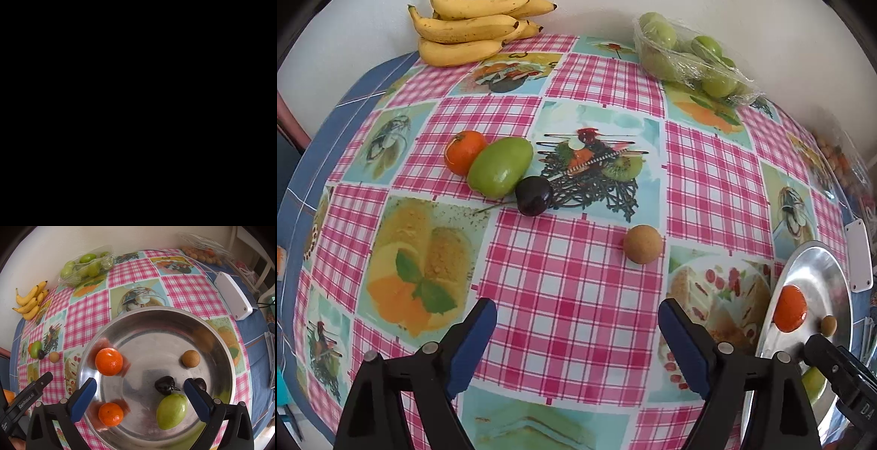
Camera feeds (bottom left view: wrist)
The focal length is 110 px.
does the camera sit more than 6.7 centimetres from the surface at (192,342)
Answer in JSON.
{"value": true}

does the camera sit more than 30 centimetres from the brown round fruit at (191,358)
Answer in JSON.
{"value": false}

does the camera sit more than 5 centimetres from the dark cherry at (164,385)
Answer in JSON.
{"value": true}

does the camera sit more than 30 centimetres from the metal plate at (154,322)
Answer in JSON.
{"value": false}

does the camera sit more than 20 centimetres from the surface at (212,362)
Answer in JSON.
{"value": false}

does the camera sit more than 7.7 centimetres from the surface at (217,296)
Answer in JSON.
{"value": true}

